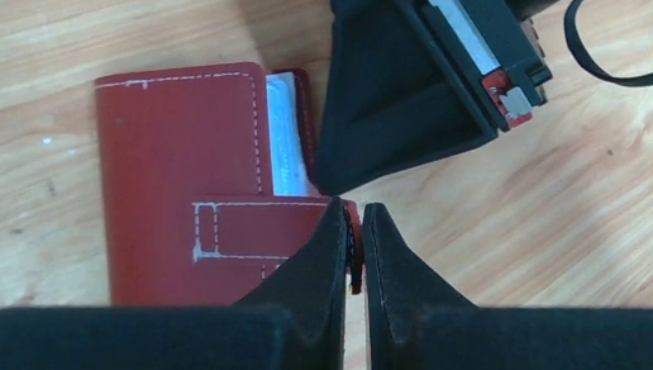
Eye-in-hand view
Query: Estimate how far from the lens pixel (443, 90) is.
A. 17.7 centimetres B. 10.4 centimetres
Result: A
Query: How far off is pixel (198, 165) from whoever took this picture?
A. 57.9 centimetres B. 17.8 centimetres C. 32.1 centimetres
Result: B
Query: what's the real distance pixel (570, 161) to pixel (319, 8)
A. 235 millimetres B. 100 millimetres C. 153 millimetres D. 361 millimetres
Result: C
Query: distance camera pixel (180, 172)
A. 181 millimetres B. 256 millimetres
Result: A
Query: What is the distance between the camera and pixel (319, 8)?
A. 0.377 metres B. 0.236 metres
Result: B
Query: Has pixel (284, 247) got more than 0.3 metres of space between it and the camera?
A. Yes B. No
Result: B
